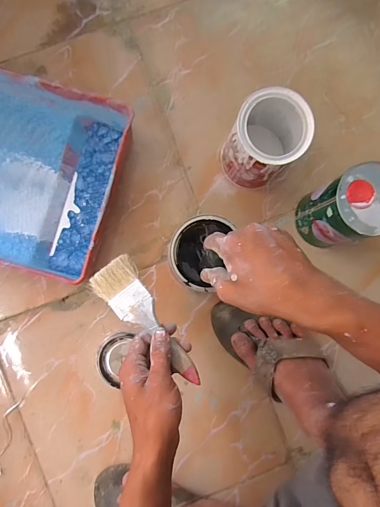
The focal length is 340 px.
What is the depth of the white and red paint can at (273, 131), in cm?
51.2
